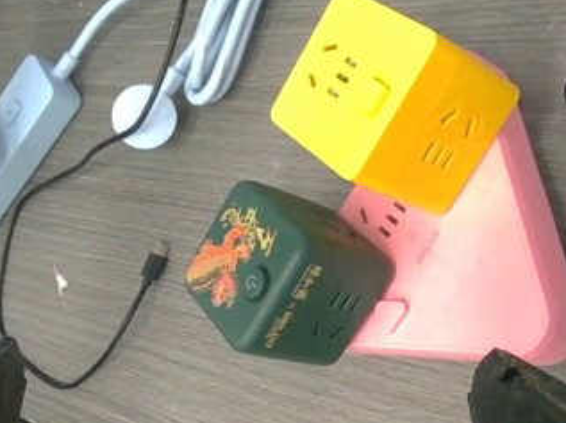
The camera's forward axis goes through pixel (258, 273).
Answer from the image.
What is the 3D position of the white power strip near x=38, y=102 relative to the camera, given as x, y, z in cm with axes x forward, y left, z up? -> (49.9, 14.2, 11.1)
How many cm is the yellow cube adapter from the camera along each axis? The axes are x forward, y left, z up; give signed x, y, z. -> (26.6, -4.8, 5.8)
